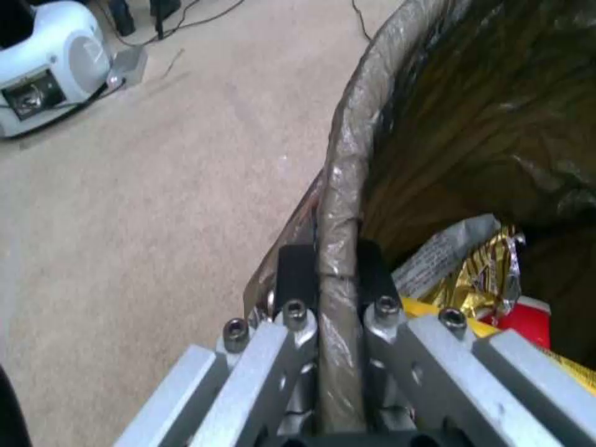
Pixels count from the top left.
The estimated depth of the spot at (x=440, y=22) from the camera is thirteen centimetres.
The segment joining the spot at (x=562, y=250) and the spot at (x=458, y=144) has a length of thirteen centimetres.
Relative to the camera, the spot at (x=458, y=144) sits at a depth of twenty centimetres.
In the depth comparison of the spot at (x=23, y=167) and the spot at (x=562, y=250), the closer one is the spot at (x=562, y=250).
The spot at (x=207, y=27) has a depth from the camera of one hundred forty-seven centimetres.
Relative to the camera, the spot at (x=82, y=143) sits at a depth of one hundred seven centimetres.
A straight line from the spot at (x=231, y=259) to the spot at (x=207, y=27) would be one hundred fourteen centimetres long.
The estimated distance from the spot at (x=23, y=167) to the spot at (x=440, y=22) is one hundred thirty-five centimetres.
